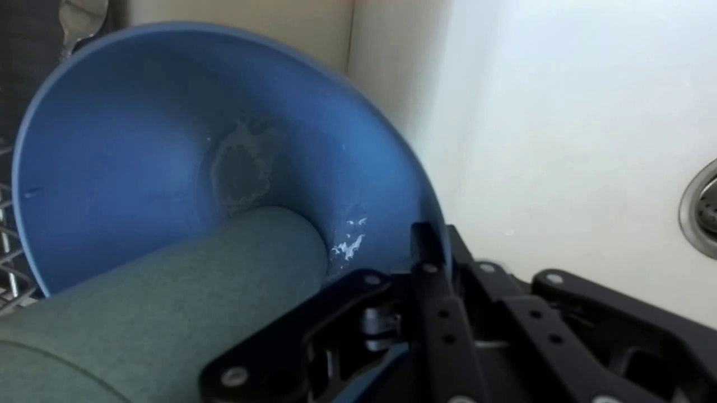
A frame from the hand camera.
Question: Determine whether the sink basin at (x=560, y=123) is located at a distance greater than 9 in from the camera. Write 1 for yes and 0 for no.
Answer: 1

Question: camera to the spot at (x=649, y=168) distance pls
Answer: 361 mm.

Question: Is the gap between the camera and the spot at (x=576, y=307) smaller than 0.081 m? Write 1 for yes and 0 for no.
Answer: 0

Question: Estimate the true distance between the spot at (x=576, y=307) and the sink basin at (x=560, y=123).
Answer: 296 mm.

